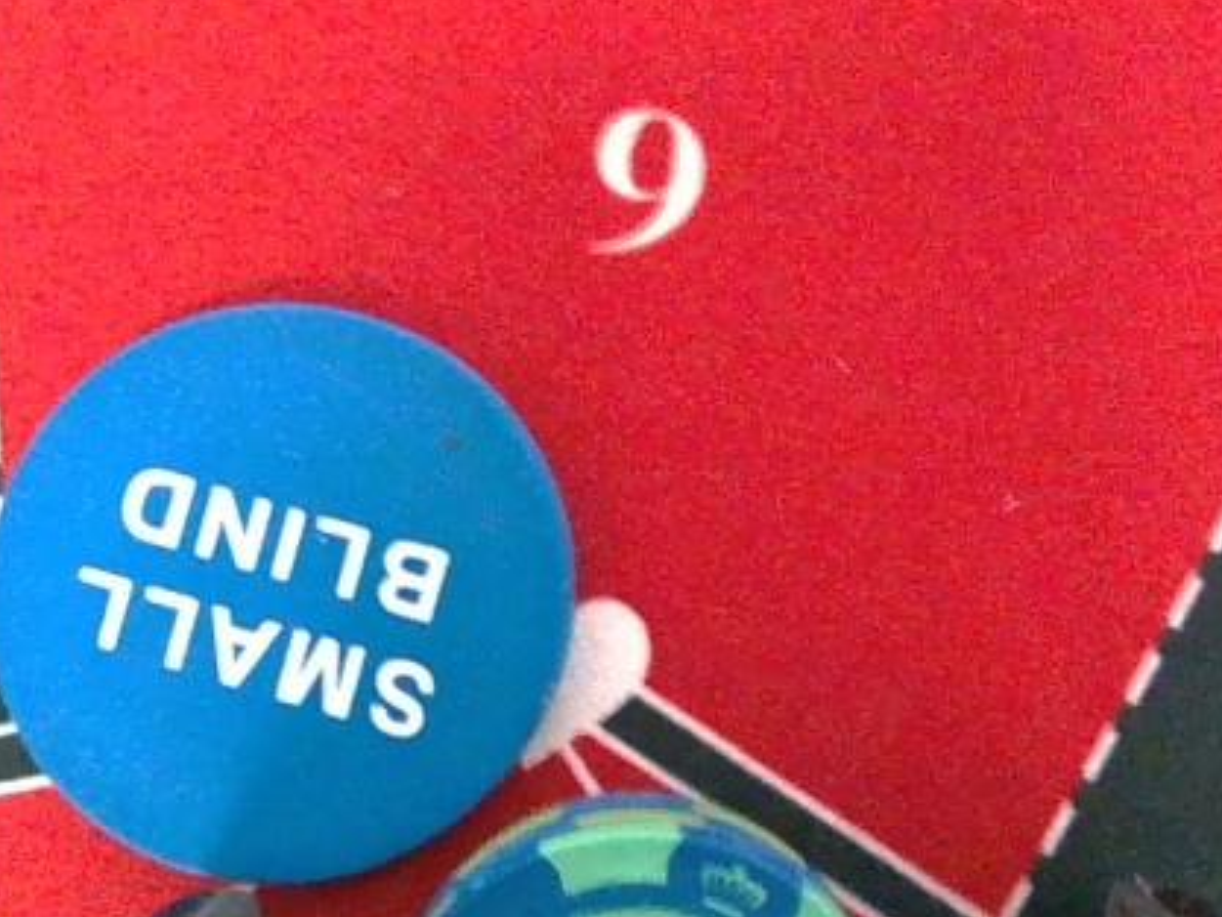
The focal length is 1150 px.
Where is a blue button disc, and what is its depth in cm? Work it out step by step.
Pixel: (279, 587)
Opposite edges: (279, 306), (279, 880)
Apparent span = 880 - 306 = 574 px
Actual span ≈ 4.8 cm
Depth = focal length × actual span / apparent span = 1150 × 4.8 / 574 = 9.6 cm
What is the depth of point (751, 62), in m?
0.099
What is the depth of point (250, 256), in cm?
9.8
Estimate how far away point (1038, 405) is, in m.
0.099
